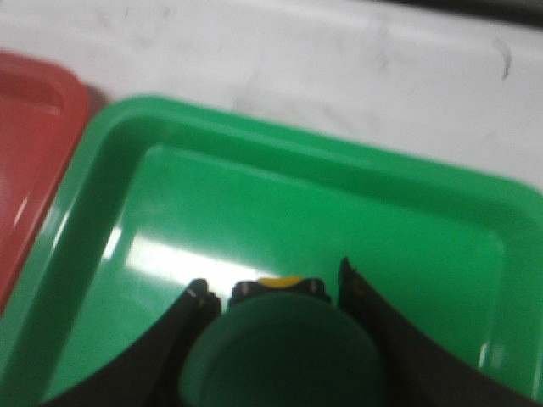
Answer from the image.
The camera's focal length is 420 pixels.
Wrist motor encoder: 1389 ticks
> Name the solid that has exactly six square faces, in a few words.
A cube
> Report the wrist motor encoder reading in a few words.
1389 ticks
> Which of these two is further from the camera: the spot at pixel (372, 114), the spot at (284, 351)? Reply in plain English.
The farther one is the spot at pixel (372, 114).
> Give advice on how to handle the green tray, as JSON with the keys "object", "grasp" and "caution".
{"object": "green tray", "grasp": "grip the raised rim and keep it level", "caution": "avoid knocking the red object beside it"}
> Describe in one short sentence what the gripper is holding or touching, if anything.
The blurry dark gripper is over the green tray, but whether it is holding or touching anything isn't clear.
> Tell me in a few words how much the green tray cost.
Can't tell from the photo.
